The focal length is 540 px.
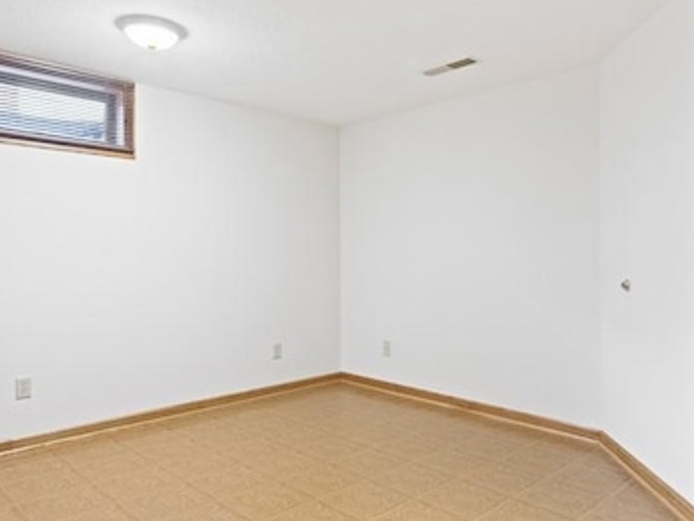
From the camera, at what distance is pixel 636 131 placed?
9.41 feet

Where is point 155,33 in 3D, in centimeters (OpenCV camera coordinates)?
(-94, -111, 261)

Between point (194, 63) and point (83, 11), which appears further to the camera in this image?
point (194, 63)

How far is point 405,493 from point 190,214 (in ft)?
7.68

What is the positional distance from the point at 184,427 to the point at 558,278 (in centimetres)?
258

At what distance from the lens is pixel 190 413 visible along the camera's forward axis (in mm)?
3725

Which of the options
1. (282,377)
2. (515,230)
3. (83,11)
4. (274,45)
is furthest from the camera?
(282,377)

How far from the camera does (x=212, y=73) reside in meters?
3.37

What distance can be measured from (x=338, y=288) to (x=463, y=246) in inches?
51.7

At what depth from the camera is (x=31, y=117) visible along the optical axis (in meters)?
3.06

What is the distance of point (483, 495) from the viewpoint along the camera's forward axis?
2553mm

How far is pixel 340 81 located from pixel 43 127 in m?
1.86

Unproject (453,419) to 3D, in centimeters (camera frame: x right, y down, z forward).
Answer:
(71, 109, 377)

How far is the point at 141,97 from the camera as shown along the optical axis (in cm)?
354

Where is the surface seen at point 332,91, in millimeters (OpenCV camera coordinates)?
(-112, -1175, 3798)

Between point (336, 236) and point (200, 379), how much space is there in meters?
1.76

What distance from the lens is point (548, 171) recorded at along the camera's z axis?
3.57 meters

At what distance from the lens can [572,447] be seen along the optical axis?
3239 mm

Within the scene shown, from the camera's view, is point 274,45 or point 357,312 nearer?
point 274,45

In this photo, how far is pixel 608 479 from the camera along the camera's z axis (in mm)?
2771

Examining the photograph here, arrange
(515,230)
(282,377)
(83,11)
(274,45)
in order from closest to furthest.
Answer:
(83,11) → (274,45) → (515,230) → (282,377)

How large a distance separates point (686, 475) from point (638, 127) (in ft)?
5.36

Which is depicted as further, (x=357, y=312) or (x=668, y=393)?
(x=357, y=312)
